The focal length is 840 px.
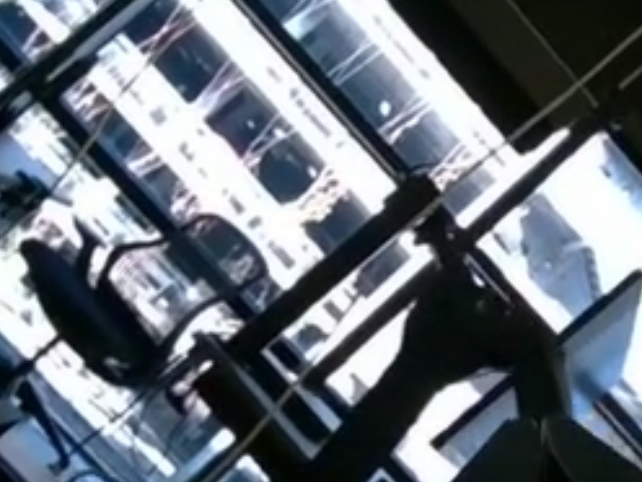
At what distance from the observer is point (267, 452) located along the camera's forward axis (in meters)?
1.12

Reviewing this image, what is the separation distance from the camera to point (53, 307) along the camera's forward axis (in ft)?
9.55

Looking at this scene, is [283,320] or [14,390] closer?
[283,320]

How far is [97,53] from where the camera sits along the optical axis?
3.49 m

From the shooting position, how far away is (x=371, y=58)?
11.197ft

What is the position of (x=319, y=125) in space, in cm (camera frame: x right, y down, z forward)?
(1.0, -45.0, 341.1)

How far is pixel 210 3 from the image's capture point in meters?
3.47

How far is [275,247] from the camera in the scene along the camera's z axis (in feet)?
11.16

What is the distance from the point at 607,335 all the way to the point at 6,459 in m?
0.81

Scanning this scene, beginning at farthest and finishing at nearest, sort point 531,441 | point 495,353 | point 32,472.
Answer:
1. point 32,472
2. point 495,353
3. point 531,441

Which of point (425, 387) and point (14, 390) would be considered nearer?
point (425, 387)

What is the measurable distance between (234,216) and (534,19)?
1.40 metres

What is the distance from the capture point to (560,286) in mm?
3369

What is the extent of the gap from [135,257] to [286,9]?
1.14 metres

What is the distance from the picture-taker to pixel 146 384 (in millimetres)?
2997

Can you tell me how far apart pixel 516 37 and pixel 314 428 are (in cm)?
245.3

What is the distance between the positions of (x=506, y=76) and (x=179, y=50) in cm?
128.5

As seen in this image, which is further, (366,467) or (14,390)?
(14,390)

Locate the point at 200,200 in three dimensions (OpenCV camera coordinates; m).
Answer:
(-0.455, -0.150, 3.435)

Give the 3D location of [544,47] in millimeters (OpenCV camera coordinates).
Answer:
(883, -755, 3258)

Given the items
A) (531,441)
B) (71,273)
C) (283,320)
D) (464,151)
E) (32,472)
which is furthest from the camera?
(464,151)

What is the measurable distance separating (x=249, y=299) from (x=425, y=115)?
3.330 feet

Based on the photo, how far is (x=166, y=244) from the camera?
3.42 metres
